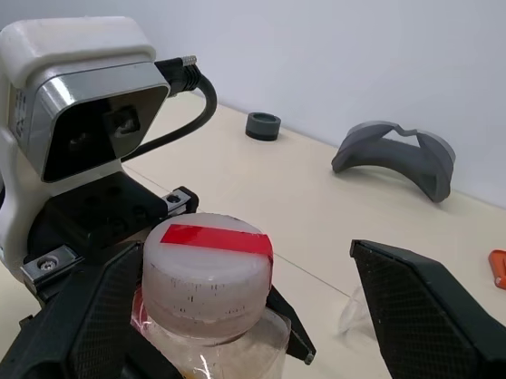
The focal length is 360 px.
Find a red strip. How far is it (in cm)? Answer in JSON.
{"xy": [178, 235], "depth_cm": 12.3}
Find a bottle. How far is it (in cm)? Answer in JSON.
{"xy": [202, 312], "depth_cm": 10.1}
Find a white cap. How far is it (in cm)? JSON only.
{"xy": [202, 292], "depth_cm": 9.8}
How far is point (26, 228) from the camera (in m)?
0.144
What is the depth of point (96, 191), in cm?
15.0
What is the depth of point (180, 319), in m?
0.102
